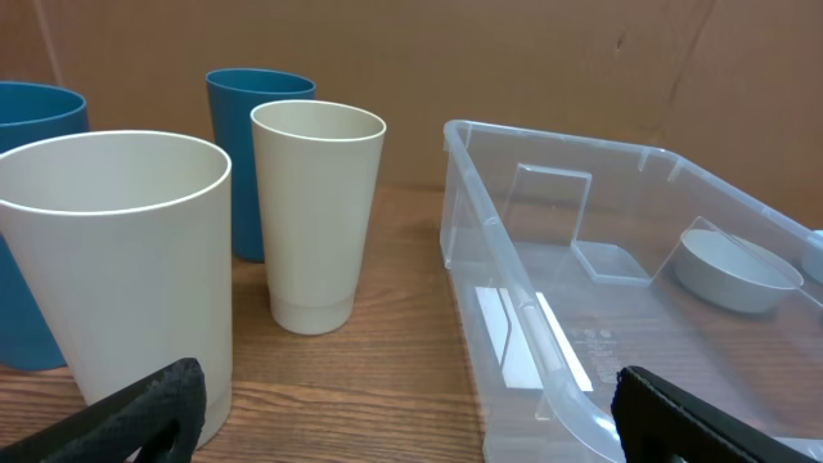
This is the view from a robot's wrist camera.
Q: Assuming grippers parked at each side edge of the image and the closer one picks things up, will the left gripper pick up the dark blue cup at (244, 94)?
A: yes
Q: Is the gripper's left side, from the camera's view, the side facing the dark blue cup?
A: yes
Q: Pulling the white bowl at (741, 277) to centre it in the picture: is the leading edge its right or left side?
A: left
